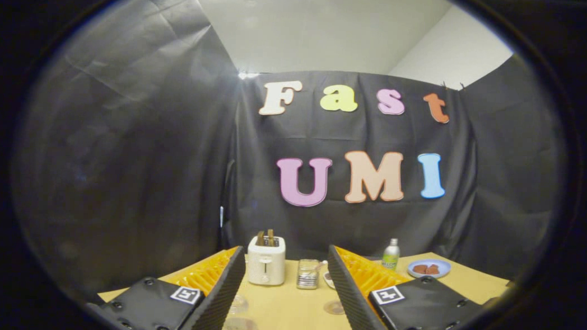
[request] How far away does the spot at pixel (352, 137) sit from the point where this was shot in millimeters?
[reply] About 1044 mm.
[request] Q: distance between the spot at pixel (358, 80) and the spot at pixel (410, 60) in millimeters?
[reply] About 1244 mm.
[request] Which one is closer to the lens, the spot at pixel (410, 60) or the spot at pixel (290, 135), in this image?
[reply] The spot at pixel (290, 135).
[request] Say which is more distant from the camera: the spot at pixel (358, 80) or the spot at pixel (362, 188).
[reply] The spot at pixel (358, 80).
